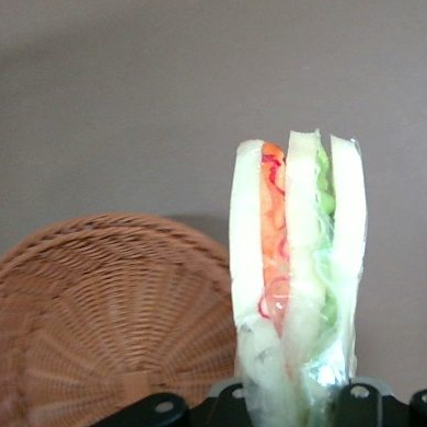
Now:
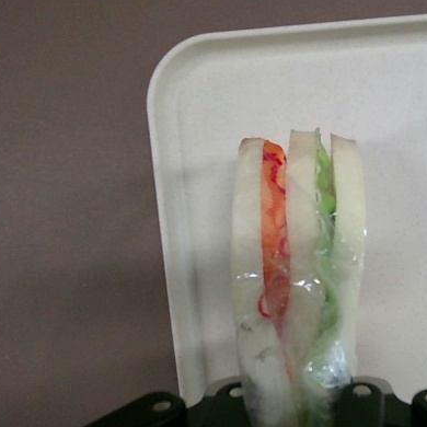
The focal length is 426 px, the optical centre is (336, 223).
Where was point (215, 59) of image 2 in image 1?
out of view
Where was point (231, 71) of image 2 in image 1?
out of view
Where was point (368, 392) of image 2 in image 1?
on the gripper
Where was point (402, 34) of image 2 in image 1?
out of view
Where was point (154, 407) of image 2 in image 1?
on the gripper
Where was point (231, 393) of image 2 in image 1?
on the gripper
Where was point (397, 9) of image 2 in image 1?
out of view
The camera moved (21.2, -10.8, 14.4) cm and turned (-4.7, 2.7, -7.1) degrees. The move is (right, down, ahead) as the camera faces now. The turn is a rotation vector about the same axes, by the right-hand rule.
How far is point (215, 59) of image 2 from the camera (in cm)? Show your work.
In image 1: out of view, so can't triangulate
Depth ≈ 21.4 cm
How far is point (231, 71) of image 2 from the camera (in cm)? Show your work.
In image 1: out of view, so can't triangulate
Depth ≈ 21.6 cm
